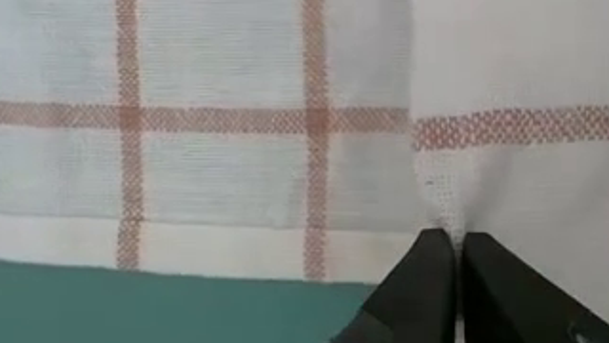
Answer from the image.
The spot at pixel (463, 317) or the spot at pixel (63, 157), farther from camera? the spot at pixel (63, 157)
Figure out the depth difference between the spot at pixel (16, 121) and the closer spot at pixel (375, 23)
No need to be exact. ~0.03m
Range to the spot at pixel (318, 31)? No need to be exact. ~0.17m
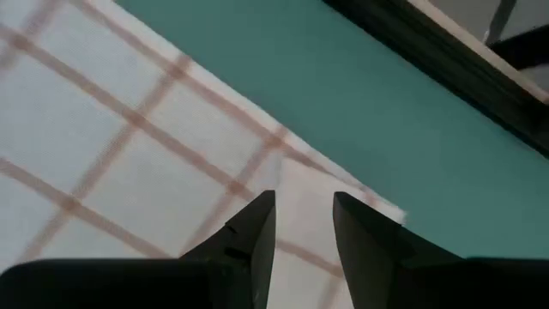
The spot at pixel (390, 175) or the spot at pixel (368, 266), farther from camera? the spot at pixel (390, 175)
Range to the spot at pixel (341, 182)? No need to be exact. ~0.18m
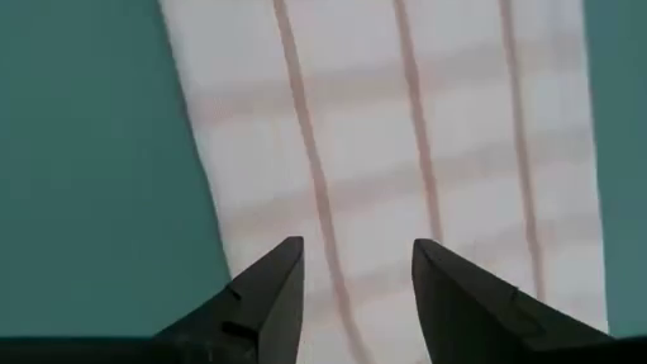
The spot at pixel (512, 185) or the spot at pixel (74, 10), farther from camera? the spot at pixel (512, 185)
Range to the spot at pixel (380, 343)? No need to be exact. ~0.25m
